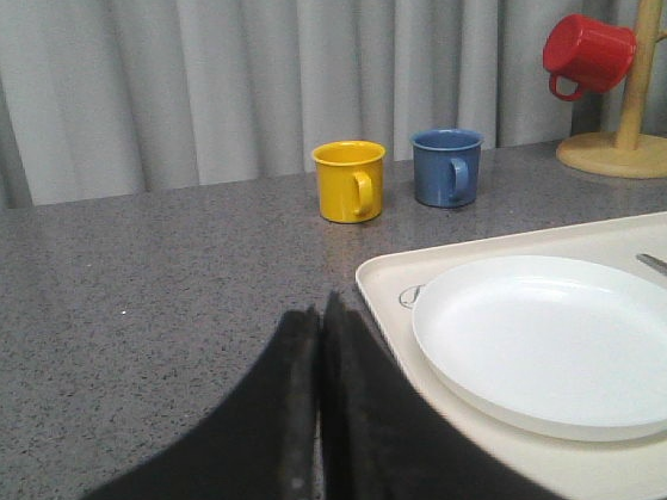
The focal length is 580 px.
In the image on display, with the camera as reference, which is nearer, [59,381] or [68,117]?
[59,381]

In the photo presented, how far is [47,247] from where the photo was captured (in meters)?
0.615

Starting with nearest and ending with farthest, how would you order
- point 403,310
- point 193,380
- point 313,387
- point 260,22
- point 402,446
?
point 402,446 → point 313,387 → point 193,380 → point 403,310 → point 260,22

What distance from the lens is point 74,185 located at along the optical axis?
72.7 centimetres

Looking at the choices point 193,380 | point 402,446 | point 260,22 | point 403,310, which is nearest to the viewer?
point 402,446

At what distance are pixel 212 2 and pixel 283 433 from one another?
68.9 cm

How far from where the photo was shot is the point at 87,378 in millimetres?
410

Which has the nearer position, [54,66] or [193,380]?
[193,380]

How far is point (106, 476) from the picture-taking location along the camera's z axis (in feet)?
1.091

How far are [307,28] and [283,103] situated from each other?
0.324 feet

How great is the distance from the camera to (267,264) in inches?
21.67

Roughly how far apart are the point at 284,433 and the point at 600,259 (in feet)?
1.661

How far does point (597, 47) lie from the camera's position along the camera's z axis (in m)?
0.666

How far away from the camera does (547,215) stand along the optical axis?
61.4 centimetres

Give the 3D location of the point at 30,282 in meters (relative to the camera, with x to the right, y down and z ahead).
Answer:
(-0.282, 0.030, 0.546)

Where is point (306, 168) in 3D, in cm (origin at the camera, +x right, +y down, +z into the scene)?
(-3.8, -11.1, 79.4)

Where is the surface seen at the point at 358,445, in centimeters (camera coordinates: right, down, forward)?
(0.3, 2.5, 7.6)

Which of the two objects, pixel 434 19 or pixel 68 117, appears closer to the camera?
pixel 68 117

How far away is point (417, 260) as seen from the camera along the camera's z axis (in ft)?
1.726

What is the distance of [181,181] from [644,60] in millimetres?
590

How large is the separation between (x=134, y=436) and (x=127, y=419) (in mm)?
17

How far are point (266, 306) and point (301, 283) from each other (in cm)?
4.5

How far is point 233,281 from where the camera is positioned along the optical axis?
0.526 m
